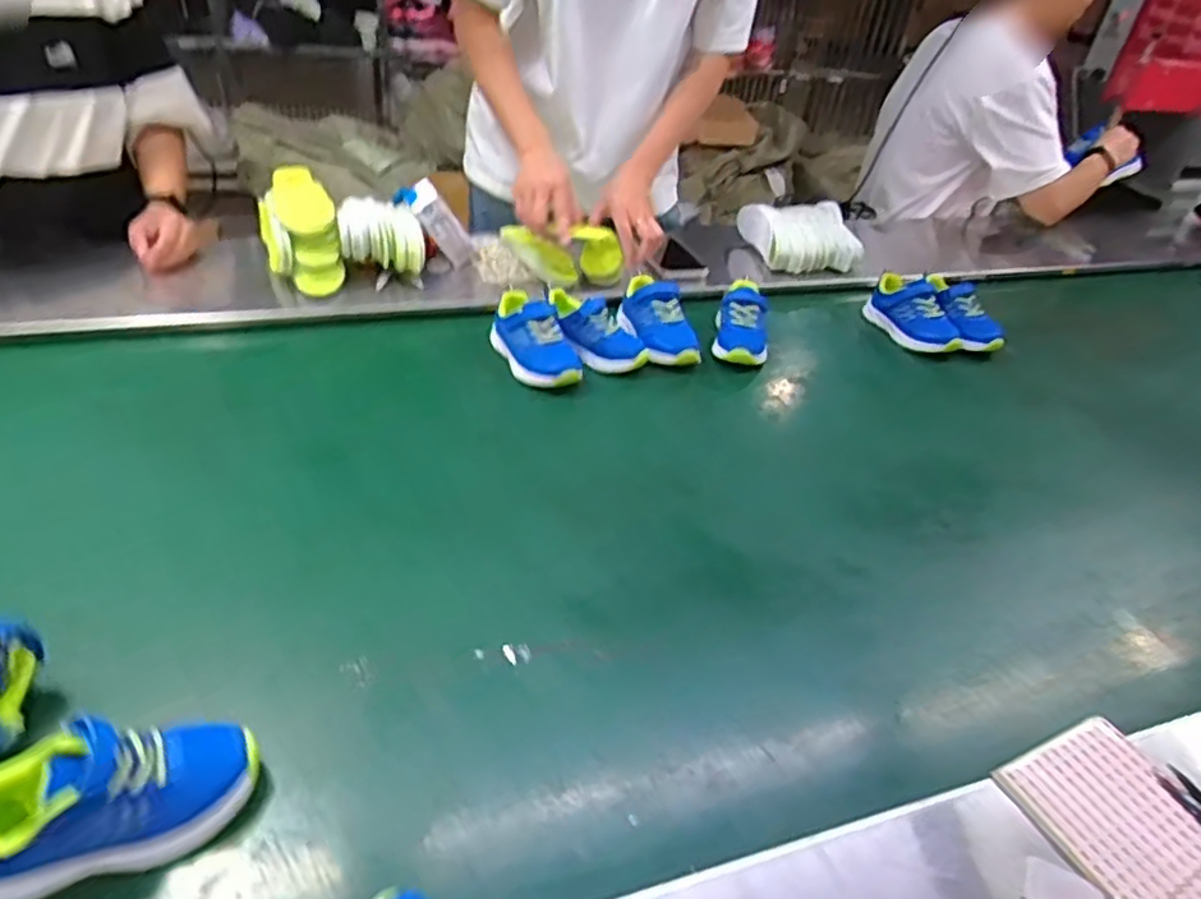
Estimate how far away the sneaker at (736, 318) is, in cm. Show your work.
Edges: (749, 279), (737, 365)
True size across the line of sight ≈ 12.1 cm
Size in pixels = √((749 − 737)² + (365 − 279)²) = 87 px
Focal length ≈ 770 px
Distance from the camera = focal length × true size / size in pixels = 770 × 12.1 / 87 = 107.1 cm
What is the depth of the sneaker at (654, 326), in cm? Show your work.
Edges: (639, 274), (676, 367)
True size across the line of sight ≈ 13.6 cm
Size in pixels = √((676 − 639)² + (367 − 274)²) = 100 px
Distance from the camera = focal length × true size / size in pixels = 770 × 13.6 / 100 = 104.7 cm
